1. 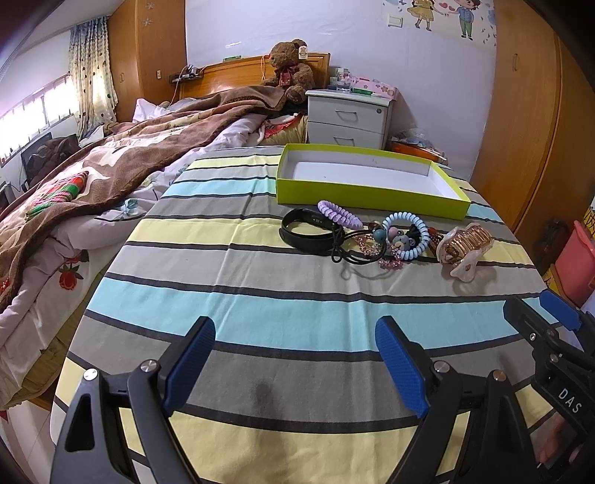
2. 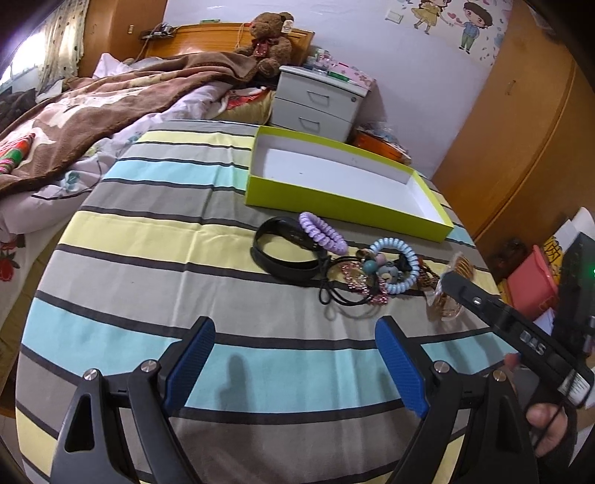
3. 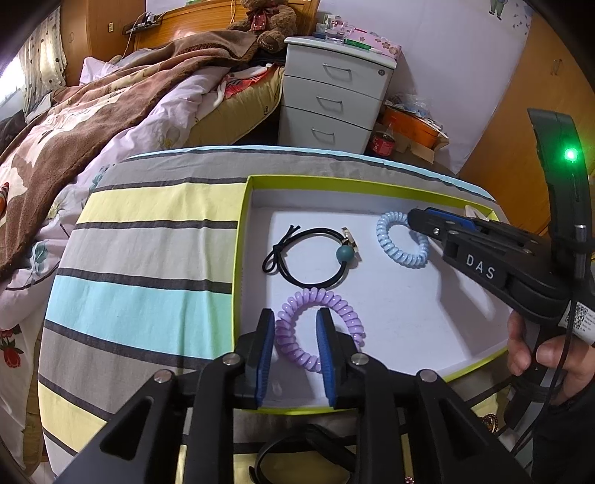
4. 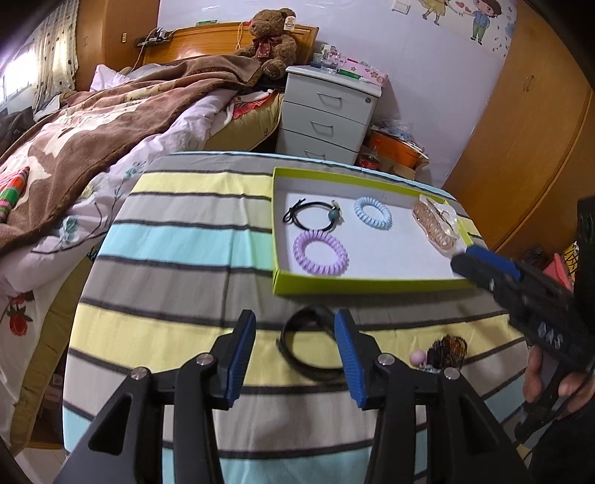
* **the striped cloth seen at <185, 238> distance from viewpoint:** 0.214 m
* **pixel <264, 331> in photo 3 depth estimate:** 0.098 m
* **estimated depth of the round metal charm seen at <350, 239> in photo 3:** 0.161 m
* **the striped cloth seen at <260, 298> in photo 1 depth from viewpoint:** 0.184 m
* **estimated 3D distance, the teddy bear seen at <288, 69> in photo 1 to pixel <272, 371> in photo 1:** 1.411 m
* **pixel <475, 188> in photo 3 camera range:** 0.274 m
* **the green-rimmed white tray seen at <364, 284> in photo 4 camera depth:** 0.190 m
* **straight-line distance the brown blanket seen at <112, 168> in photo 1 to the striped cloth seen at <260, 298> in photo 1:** 0.844 m
